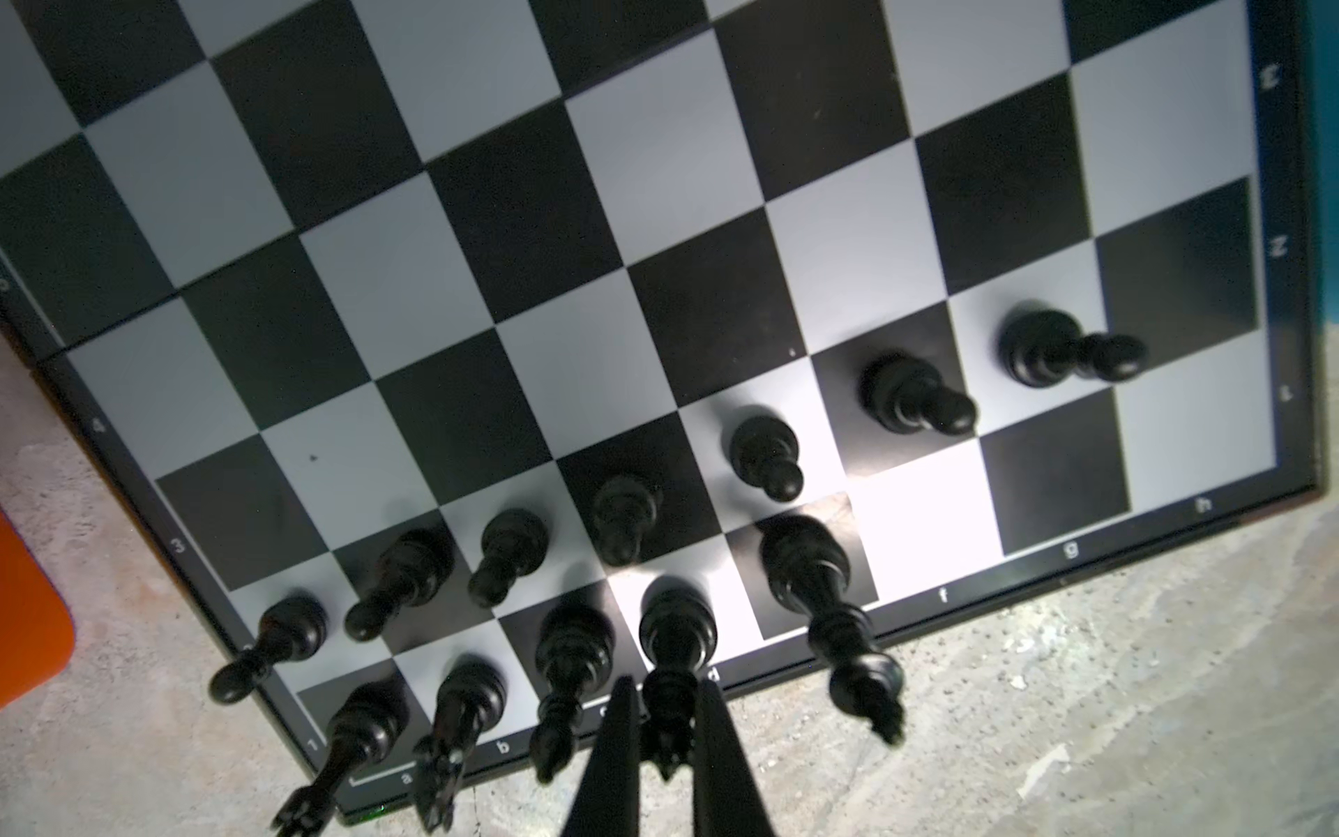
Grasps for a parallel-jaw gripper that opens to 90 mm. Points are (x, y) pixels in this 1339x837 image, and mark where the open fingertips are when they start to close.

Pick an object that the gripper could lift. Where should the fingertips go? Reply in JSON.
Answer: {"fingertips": [[737, 396], [789, 512]]}

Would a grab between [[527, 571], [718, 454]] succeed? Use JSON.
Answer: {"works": false, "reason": "blocked"}

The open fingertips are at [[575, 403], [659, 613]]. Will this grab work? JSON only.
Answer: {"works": true}

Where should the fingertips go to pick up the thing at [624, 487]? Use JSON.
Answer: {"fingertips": [[621, 442], [630, 573]]}

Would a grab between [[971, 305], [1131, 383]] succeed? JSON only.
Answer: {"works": true}

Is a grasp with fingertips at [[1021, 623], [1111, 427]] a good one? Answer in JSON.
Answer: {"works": false, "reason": "misses"}

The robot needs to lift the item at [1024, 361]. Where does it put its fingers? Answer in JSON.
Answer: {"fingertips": [[1011, 313], [1094, 386]]}

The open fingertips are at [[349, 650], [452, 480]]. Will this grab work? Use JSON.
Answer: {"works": true}

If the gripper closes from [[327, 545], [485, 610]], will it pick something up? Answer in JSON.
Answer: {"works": true}

